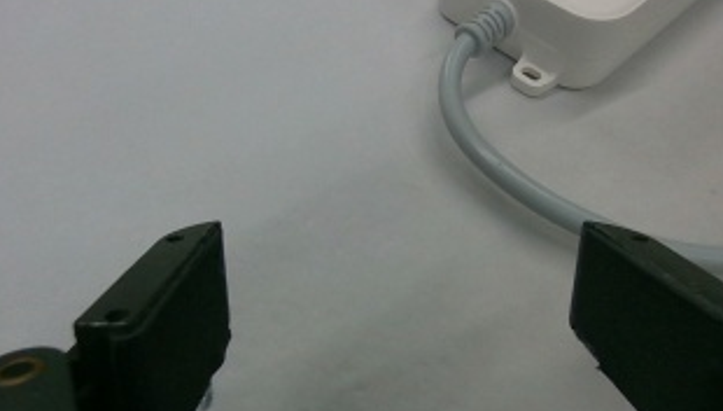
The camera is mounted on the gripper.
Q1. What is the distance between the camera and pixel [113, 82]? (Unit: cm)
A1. 18.7 centimeters

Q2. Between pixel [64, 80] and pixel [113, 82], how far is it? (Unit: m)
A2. 0.020 meters

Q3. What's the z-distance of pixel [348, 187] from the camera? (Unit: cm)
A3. 15.4 centimeters

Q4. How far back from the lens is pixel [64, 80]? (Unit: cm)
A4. 18.9 centimeters

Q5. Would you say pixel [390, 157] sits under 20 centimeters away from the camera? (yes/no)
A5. Yes

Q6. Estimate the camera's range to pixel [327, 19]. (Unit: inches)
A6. 7.7 inches

